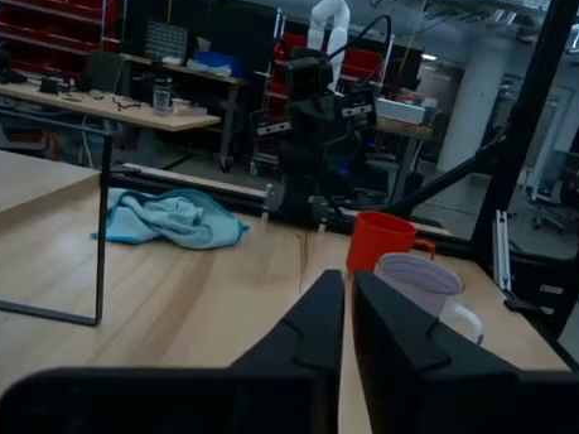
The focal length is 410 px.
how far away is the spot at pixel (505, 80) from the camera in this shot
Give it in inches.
184.2 in
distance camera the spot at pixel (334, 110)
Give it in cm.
58.5 cm
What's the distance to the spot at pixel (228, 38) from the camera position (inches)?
170.0 in
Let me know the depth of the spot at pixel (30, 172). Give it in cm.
31.4 cm
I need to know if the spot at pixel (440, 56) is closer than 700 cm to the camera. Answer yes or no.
yes
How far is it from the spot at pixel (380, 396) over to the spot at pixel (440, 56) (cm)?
528.2 cm
